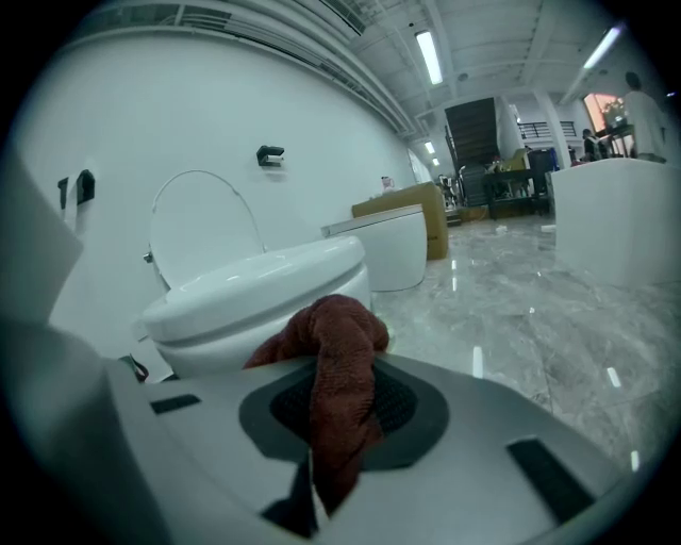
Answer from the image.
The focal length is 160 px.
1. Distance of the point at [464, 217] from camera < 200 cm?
No.
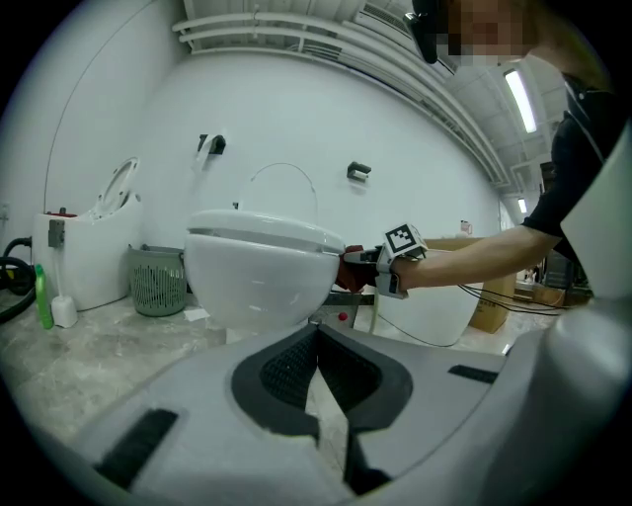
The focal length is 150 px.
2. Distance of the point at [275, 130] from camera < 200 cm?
Yes.
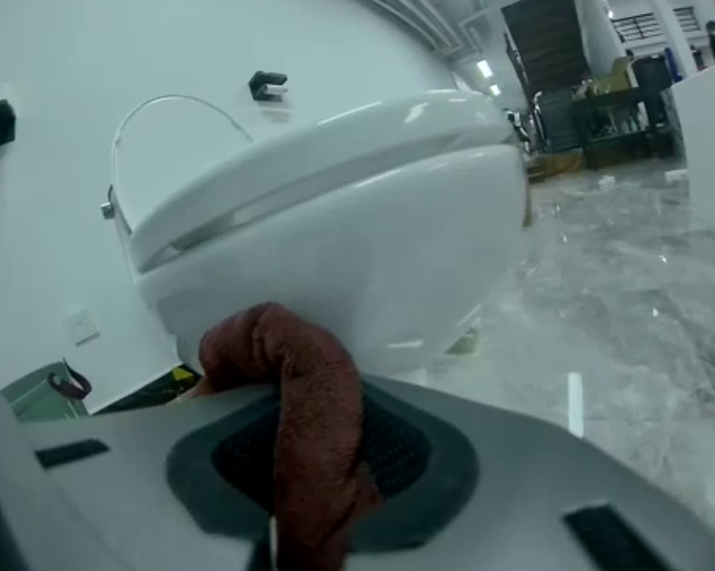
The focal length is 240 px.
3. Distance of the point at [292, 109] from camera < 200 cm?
Yes.
